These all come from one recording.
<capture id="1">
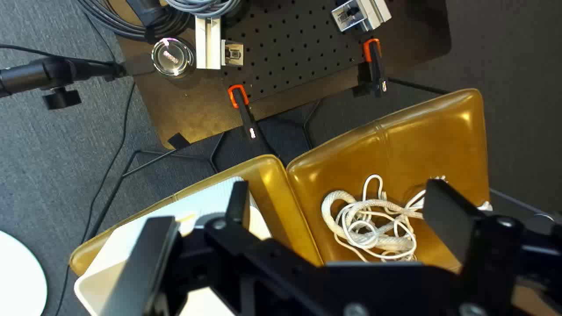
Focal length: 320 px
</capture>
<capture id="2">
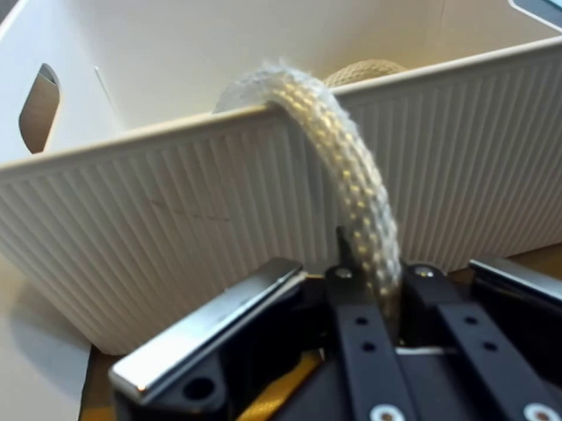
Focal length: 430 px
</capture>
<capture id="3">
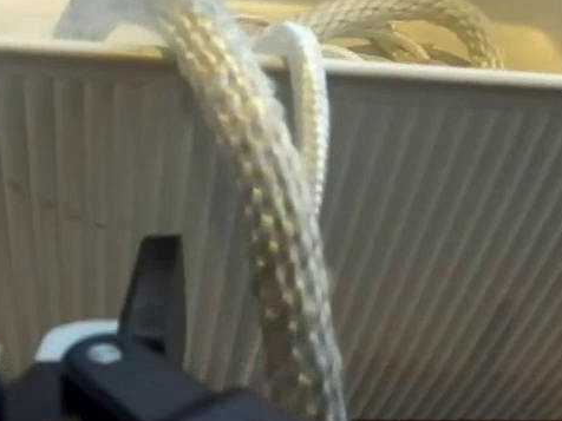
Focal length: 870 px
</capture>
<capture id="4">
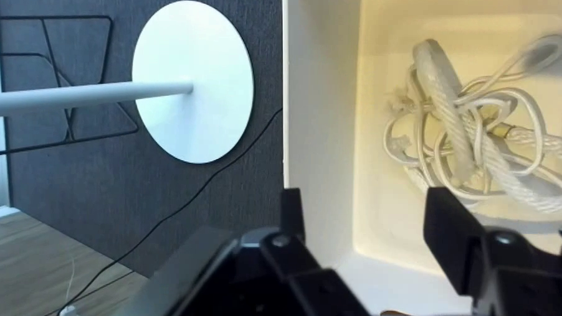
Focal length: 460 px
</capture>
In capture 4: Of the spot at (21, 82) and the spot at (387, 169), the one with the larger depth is the spot at (21, 82).
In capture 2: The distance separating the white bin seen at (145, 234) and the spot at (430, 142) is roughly 13.7 centimetres.
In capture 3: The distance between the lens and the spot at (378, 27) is 45.8 centimetres.
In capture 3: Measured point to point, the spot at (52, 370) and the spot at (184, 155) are 9.2 centimetres apart.
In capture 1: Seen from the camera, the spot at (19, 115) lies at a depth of 118.8 centimetres.
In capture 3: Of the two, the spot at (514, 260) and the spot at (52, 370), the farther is the spot at (514, 260).
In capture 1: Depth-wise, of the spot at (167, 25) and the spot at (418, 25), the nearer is the spot at (167, 25).
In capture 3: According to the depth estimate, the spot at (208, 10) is 17.5 centimetres from the camera.
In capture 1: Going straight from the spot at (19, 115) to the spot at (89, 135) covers 24.6 centimetres.
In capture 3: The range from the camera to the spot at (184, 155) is 20.4 centimetres.
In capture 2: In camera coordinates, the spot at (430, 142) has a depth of 19.4 centimetres.
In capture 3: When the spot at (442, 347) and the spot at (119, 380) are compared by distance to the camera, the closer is the spot at (119, 380).
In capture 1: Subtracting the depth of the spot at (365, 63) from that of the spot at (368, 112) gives 84.1 centimetres.
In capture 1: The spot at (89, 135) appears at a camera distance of 125.2 centimetres.
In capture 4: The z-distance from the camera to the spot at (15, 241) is 241.6 centimetres.
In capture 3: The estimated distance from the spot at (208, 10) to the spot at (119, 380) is 9.1 centimetres.
